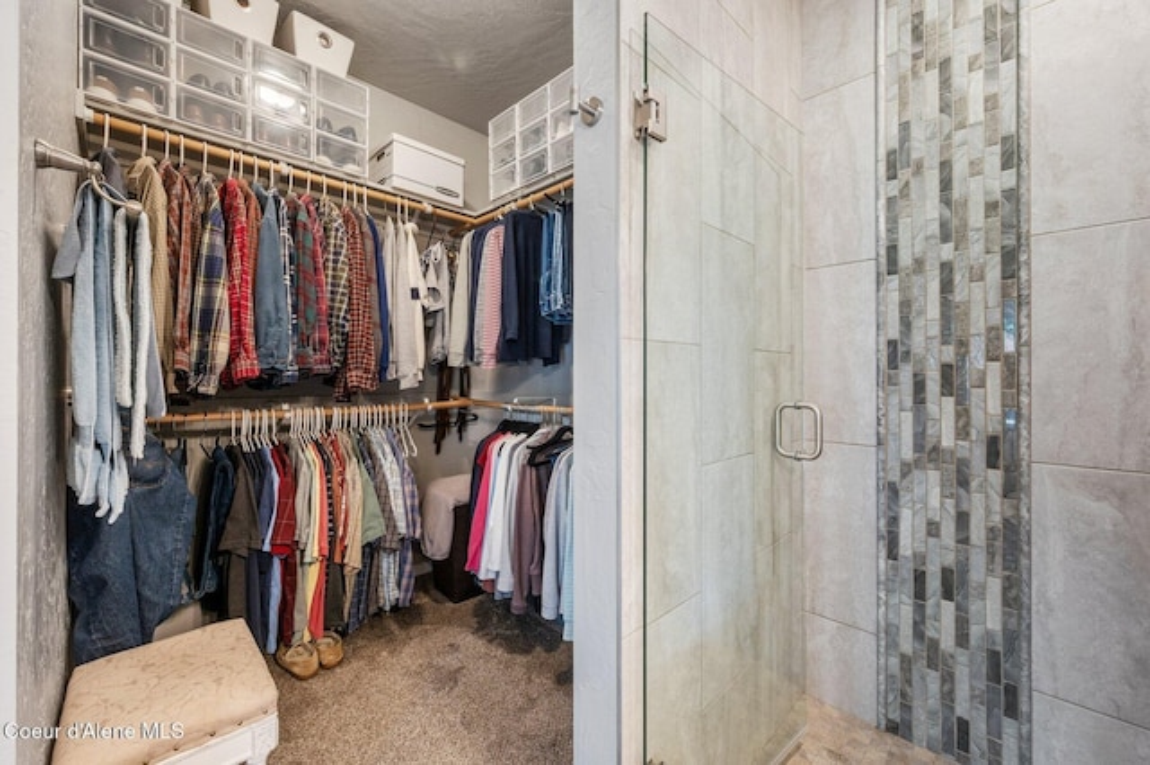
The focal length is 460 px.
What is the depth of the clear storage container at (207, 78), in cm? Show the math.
Opposite edges: (176, 63), (246, 89)
Real size ≈ 27.6 cm
Size in pixels = √((246 − 176)² + (89 − 63)²) = 75 px
Distance = focal length × real size ÷ size in pixels = 460 × 27.6 ÷ 75 = 169.3 cm
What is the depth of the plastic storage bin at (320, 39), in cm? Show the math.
Opposite edges: (278, 25), (351, 63)
Real size ≈ 33.9 cm
Size in pixels = √((351 − 278)² + (63 − 25)²) = 82 px
Distance = focal length × real size ÷ size in pixels = 460 × 33.9 ÷ 82 = 190.2 cm
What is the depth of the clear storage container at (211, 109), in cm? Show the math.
Opposite edges: (176, 102), (246, 124)
Real size ≈ 27.2 cm
Size in pixels = √((246 − 176)² + (124 − 102)²) = 73 px
Distance = focal length × real size ÷ size in pixels = 460 × 27.2 ÷ 73 = 171.4 cm
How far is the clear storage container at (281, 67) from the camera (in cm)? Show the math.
Opposite edges: (252, 55), (310, 78)
Real size ≈ 24.3 cm
Size in pixels = √((310 − 252)² + (78 − 55)²) = 62 px
Distance = focal length × real size ÷ size in pixels = 460 × 24.3 ÷ 62 = 180.3 cm
